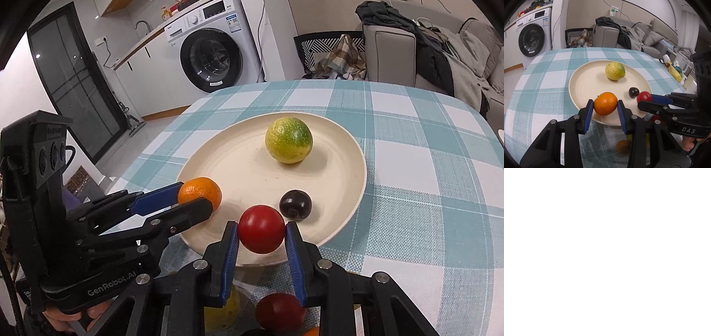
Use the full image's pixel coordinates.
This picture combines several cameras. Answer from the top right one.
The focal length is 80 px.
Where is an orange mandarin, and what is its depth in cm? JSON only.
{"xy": [605, 105], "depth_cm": 11.1}
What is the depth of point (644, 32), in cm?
110.1
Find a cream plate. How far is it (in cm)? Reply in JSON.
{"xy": [584, 84], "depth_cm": 18.9}
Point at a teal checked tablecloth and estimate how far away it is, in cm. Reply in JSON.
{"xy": [542, 77], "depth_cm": 18.8}
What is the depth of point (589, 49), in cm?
36.8
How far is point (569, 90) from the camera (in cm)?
14.0
